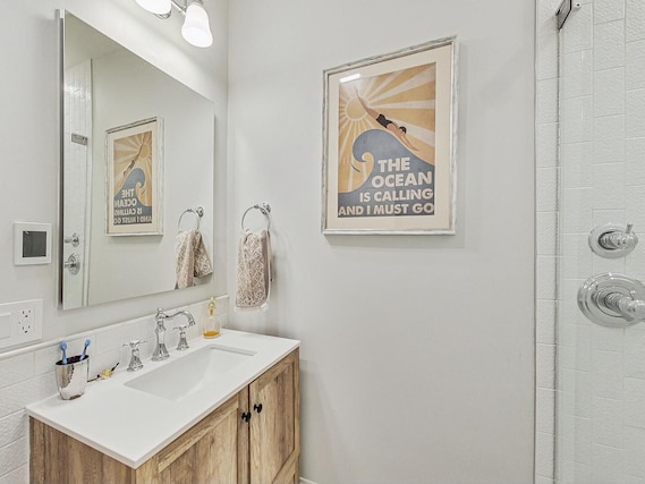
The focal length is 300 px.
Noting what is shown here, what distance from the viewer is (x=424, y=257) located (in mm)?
1247

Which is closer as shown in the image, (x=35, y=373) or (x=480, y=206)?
(x=35, y=373)

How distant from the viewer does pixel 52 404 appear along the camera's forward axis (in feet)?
2.93

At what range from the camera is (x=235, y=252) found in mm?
1676

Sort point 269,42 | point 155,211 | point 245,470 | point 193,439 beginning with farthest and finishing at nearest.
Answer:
point 269,42, point 155,211, point 245,470, point 193,439

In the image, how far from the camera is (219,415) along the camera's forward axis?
0.94 metres

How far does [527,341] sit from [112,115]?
1.74 metres

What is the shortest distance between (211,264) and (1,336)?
32.1 inches

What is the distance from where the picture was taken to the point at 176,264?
55.0 inches

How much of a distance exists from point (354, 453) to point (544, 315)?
996 mm

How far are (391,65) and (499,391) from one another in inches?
53.6

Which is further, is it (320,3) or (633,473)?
(320,3)

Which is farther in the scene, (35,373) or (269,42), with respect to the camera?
(269,42)

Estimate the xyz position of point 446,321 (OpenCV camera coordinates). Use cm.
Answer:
(49, 32, 122)

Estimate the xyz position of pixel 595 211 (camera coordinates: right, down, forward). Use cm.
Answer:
(85, -10, 96)

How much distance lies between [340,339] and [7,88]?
1439 mm

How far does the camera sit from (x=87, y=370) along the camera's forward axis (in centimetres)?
97

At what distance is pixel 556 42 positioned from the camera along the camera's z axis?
106 cm

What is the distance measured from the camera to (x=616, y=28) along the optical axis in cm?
93

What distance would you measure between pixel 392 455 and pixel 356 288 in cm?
72

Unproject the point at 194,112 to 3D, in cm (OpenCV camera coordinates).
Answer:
(-63, -63, 146)

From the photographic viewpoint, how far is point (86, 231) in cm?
104

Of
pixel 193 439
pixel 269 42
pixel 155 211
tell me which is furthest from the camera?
pixel 269 42
